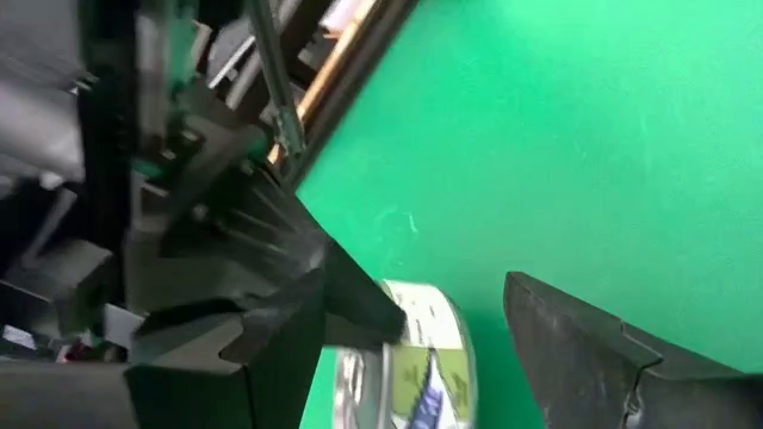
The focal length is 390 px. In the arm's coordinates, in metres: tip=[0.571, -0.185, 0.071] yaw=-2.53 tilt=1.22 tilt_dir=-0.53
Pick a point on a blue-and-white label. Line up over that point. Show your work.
Blue-and-white label: pixel (410, 370)
Going straight down, the gripper lands at: (556, 344)
Offset right in the image ≈ -0.017 m
Offset up in the image ≈ -0.017 m
Image right, in the arm's axes = (cos(yaw), sin(yaw)) = (cos(-2.53), sin(-2.53)) = (-0.819, -0.574)
Image up, in the arm's axes = (-sin(yaw), cos(yaw)) = (0.574, -0.819)
Move = offset right * image right + offset up * image up = -0.017 * (-0.819, -0.574) + (-0.017) * (0.574, -0.819) = (0.004, 0.024) m
Target = tip + move = (0.571, -0.185) + (0.004, 0.024) = (0.575, -0.161) m
Length of the move = sqrt(0.004^2 + 0.024^2) = 0.024 m
Lined up before the move (within 0.02 m)? 0.024 >= 0.02, so no
